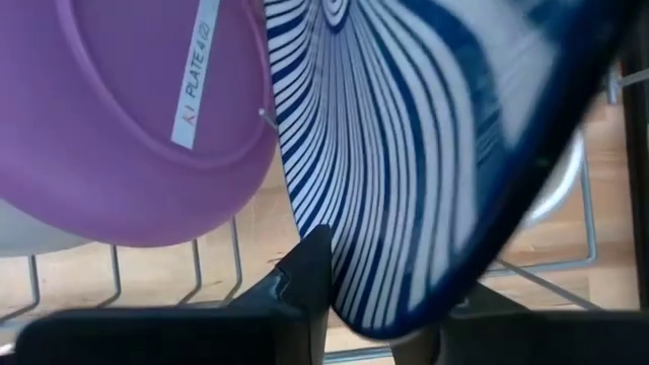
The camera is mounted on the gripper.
Is the point at (430, 303) in front of the purple plate @ (132, 112), as seen from the camera? Reply YES or NO. Answer: YES.
What's the camera's distance to the point at (177, 155)? A rough figure will do. Spell it out. Answer: Fifteen centimetres.
How far does the point at (63, 282) lie from the point of view of this shot? A rough figure will do. Spell it out. Answer: Thirty centimetres.
Depth-wise, the point at (565, 332) or the point at (402, 247): which comes first? Answer: The point at (565, 332).
how far away is the purple plate @ (132, 112) from the point at (63, 282)
A rough figure will do. Spell it out. Answer: Twenty-seven centimetres.
I want to know how far the point at (296, 137) is from the camera. A rough figure will do. Spell it out. Answer: Twelve centimetres.
What's the z-distance of the point at (46, 114) from the camera? A rough figure will do. Spell it out. Answer: Eleven centimetres.
